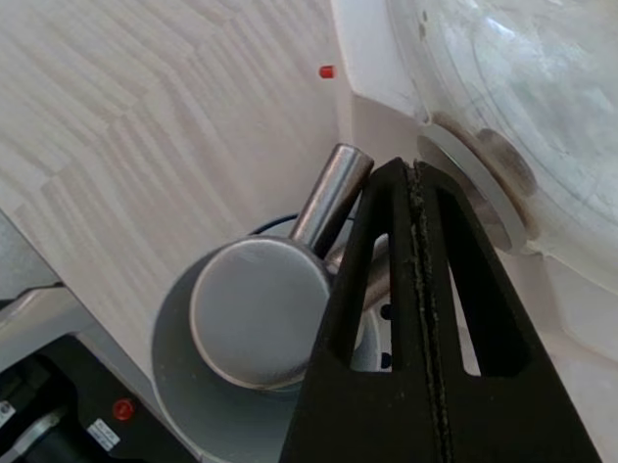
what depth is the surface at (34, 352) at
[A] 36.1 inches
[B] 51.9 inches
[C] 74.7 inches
A

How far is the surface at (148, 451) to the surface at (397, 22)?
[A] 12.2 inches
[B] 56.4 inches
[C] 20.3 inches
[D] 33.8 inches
D

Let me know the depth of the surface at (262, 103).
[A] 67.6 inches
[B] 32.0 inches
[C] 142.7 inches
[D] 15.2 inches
D

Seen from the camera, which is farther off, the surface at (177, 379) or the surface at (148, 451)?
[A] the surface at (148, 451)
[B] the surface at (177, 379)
A

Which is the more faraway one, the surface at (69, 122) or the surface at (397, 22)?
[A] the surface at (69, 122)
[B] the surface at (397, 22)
A

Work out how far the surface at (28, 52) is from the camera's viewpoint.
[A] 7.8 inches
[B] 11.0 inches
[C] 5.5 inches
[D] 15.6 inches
D

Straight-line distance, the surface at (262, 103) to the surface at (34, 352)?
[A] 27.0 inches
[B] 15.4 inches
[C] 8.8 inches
A

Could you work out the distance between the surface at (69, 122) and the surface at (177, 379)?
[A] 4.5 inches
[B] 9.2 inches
B

